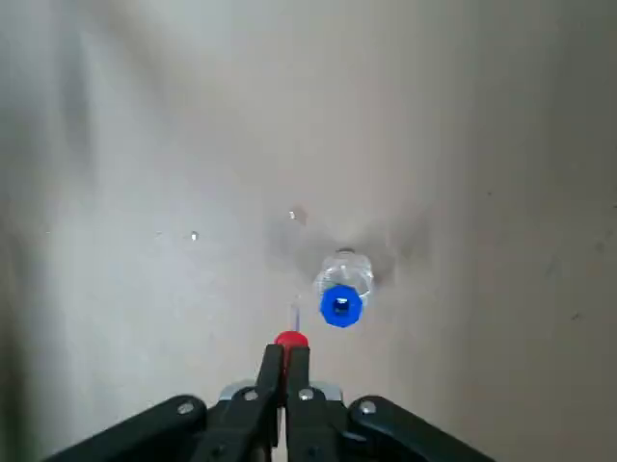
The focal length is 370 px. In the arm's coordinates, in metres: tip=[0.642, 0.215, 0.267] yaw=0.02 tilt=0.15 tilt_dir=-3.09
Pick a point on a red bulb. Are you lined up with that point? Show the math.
Red bulb: pixel (289, 338)
Spot straight below the gripper: (335, 261)
Offset right in the picture ~ 0.000 m
Offset up in the picture ~ 0.011 m (as if seen from straight overhead; perspective puts the point's pixel below the landing spot)
Picture right, in the arm's axes = (cos(yaw), sin(yaw)) = (cos(0.02), sin(0.02)) = (1.000, 0.020)
Picture up, in the arm's axes = (-sin(yaw), cos(yaw)) = (-0.020, 1.000)
Move = offset right * picture right + offset up * picture up = 0.000 * (1.000, 0.020) + 0.011 * (-0.020, 1.000) = (0.000, 0.011) m
New position = tip + move = (0.642, 0.215) + (0.000, 0.011) = (0.642, 0.226) m
Distance to move = sqrt(0.000**2 + 0.011**2) = 0.011 m
Lined up (within 0.02 m)? 0.011 < 0.02, so yes
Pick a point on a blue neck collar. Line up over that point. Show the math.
Blue neck collar: pixel (338, 305)
Spot straight below the gripper: (335, 261)
Offset right in the picture ~ 0.007 m
Offset up in the picture ~ -0.028 m
Picture right, in the arm's axes = (cos(yaw), sin(yaw)) = (cos(0.02), sin(0.02)) = (1.000, 0.020)
Picture up, in the arm's axes = (-sin(yaw), cos(yaw)) = (-0.020, 1.000)
Move = offset right * picture right + offset up * picture up = 0.007 * (1.000, 0.020) + (-0.028) * (-0.020, 1.000) = (0.008, -0.028) m
New position = tip + move = (0.642, 0.215) + (0.008, -0.028) = (0.650, 0.187) m
Distance to move = sqrt(0.008**2 + (-0.028)**2) = 0.029 m
Lined up before moving (within 0.02 m)? 0.029 >= 0.02, so no
